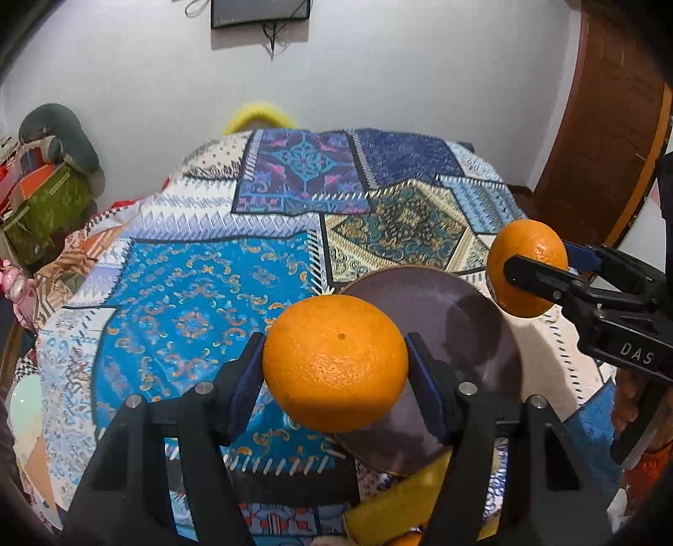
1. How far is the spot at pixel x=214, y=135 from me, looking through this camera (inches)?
38.6
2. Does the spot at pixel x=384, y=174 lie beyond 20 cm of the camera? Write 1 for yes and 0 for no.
1
